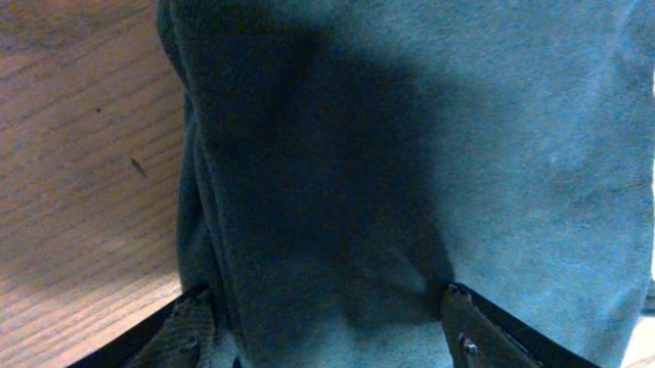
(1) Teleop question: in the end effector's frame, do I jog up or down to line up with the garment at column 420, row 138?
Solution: up
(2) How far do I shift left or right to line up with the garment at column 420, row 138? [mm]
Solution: right: 26mm
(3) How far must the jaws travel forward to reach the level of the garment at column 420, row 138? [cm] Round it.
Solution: approximately 2cm
